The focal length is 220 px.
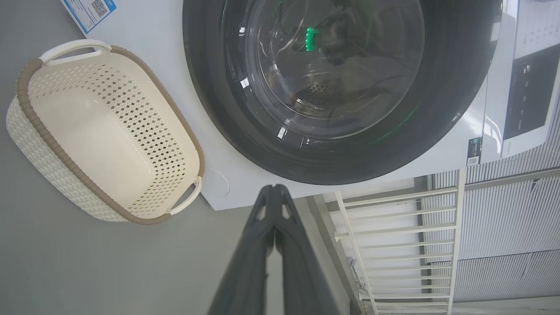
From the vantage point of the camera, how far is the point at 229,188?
0.552m

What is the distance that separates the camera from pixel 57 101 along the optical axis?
349mm

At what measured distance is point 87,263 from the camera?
338 mm

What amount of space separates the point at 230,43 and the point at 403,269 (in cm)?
203.4

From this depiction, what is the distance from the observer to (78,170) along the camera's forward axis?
0.259m

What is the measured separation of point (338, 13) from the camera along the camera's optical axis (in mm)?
347

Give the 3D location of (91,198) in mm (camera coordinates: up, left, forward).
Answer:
(-67, 273, 300)

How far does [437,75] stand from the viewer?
1.058 ft

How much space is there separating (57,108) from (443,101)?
2.128 ft

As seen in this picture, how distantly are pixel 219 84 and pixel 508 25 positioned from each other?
0.452 meters

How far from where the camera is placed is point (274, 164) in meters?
0.436

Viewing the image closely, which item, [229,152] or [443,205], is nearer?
[229,152]

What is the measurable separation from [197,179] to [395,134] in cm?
39.7

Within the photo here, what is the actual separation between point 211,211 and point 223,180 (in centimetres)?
16.3

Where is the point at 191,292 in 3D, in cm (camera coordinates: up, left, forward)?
(-34.1, 21.5, 51.0)

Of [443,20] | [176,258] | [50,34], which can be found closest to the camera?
[443,20]

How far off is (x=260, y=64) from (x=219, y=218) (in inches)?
19.09

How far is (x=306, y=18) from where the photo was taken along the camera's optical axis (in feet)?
1.187

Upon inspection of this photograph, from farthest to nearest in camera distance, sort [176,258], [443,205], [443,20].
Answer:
1. [443,205]
2. [176,258]
3. [443,20]

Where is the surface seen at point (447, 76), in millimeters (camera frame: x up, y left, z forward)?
(117, -255, 315)

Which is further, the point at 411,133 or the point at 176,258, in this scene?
the point at 176,258

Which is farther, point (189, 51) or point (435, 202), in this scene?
point (435, 202)

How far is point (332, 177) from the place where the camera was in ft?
1.416
